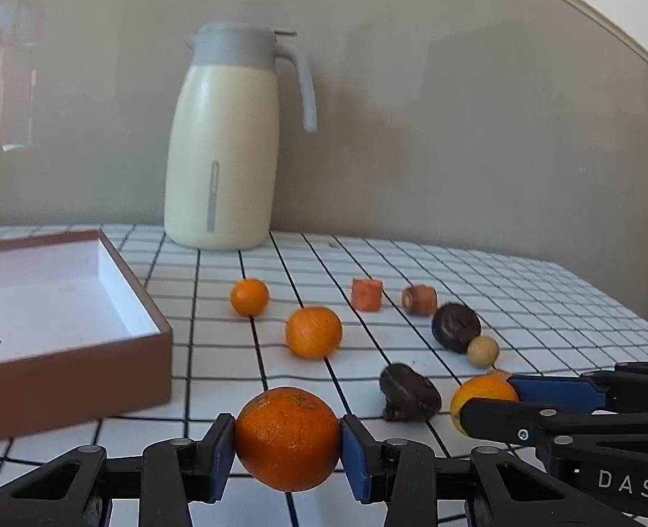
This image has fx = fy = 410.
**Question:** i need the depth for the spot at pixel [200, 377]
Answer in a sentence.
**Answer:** I'd estimate 24.3 centimeters.

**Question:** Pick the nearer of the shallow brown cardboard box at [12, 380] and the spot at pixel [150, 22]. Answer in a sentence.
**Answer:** The shallow brown cardboard box at [12, 380] is closest.

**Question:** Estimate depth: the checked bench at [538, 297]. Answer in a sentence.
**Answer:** Its depth is about 52.2 centimeters.

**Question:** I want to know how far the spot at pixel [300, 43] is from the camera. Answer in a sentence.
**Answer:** Its depth is about 54.4 centimeters.

